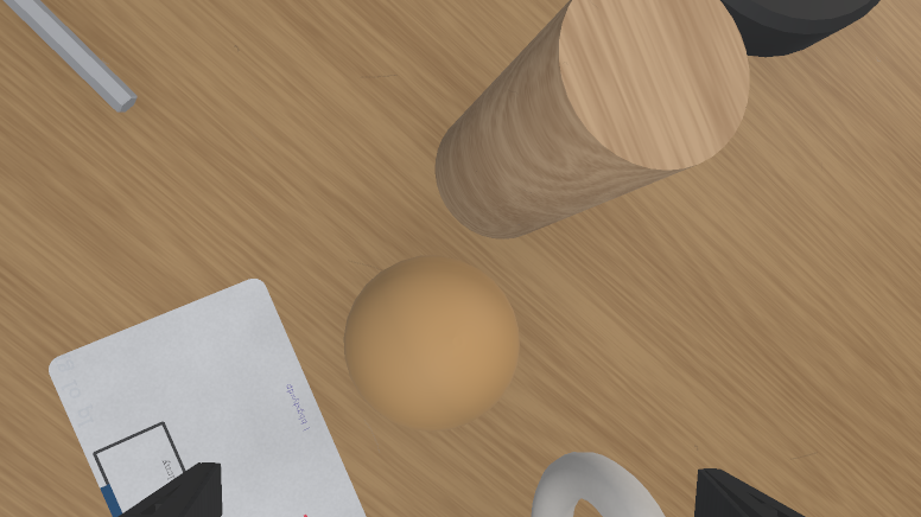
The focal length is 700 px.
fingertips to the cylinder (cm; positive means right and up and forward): [+2, +8, -2]
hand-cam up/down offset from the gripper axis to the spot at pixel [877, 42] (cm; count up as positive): +11
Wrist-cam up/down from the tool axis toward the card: up
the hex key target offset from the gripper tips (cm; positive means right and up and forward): [-9, +10, +3]
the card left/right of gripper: left
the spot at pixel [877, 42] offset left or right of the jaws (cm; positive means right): +15
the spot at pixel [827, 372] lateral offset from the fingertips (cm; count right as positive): +12
